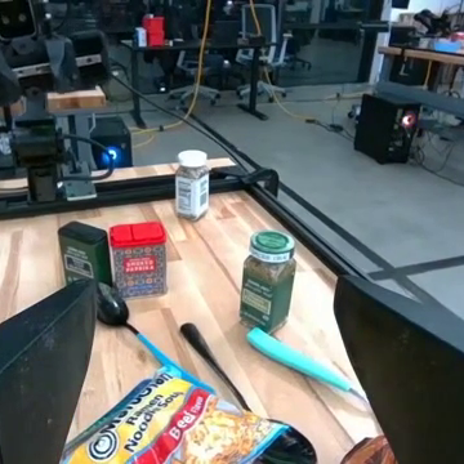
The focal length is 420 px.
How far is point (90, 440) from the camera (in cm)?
30.3
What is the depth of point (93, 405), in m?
0.38
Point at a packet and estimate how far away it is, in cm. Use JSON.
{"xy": [172, 424], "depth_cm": 30.1}
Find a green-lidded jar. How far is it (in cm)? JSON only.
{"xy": [270, 268], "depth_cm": 41.9}
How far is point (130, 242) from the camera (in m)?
0.48
